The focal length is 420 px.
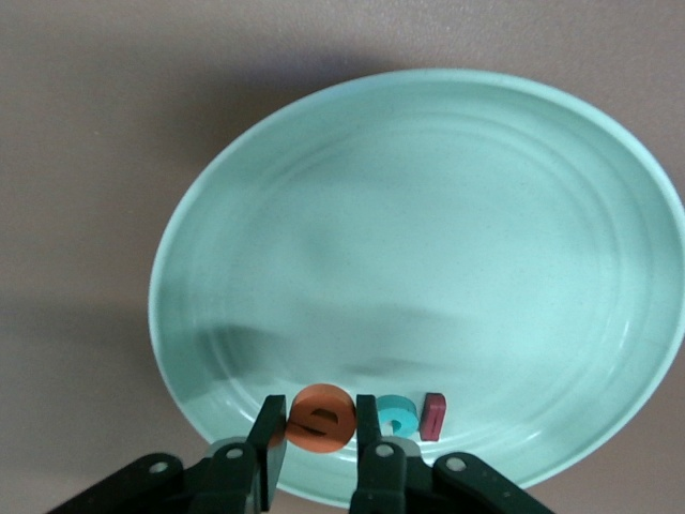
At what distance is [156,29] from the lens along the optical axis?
0.130 metres

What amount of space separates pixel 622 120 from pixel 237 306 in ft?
0.521

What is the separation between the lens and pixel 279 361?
185mm

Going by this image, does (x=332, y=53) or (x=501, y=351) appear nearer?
(x=332, y=53)

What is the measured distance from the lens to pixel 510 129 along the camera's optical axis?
0.439 feet

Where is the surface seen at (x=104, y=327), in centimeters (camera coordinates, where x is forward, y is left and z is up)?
(18.3, 10.7, -2.9)

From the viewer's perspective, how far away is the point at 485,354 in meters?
0.184

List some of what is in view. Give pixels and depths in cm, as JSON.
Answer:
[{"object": "green plate", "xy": [427, 214], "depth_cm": 15.4}]

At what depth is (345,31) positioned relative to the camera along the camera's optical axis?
0.130 m

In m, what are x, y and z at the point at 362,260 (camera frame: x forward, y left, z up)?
(0.163, -0.006, 0.000)

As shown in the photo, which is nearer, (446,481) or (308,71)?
(446,481)

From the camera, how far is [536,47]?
5.22 inches

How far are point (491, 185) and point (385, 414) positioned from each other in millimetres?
113

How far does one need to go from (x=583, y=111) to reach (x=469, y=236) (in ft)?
0.184

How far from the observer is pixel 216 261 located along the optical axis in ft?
0.512

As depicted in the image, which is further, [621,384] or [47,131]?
[621,384]

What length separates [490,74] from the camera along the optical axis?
0.115m

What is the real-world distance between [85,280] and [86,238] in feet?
0.066
